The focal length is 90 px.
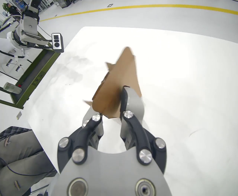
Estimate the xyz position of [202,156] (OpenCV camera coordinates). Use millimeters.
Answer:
(182, 125, 162)

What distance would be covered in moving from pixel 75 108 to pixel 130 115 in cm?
29.1

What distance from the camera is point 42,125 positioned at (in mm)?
356

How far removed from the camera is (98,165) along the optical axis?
0.176 ft

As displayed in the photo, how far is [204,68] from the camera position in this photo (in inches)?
8.51

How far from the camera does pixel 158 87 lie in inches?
9.67

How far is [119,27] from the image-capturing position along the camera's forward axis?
0.400 m

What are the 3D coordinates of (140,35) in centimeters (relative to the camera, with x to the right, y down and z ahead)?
(10.3, -23.8, 33.6)

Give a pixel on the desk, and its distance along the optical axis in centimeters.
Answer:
[186, 74], 22.9 centimeters

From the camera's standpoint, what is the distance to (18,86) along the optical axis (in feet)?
2.930

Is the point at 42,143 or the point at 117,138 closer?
the point at 117,138

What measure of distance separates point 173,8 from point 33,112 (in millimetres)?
2115

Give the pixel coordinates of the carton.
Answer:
(119, 83)

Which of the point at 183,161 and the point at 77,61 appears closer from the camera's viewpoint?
the point at 183,161

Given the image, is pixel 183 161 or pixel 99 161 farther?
pixel 183 161

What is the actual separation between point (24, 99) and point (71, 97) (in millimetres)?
758

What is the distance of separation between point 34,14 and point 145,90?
0.406m

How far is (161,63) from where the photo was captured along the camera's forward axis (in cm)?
26.6

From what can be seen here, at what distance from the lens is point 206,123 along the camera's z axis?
179 millimetres
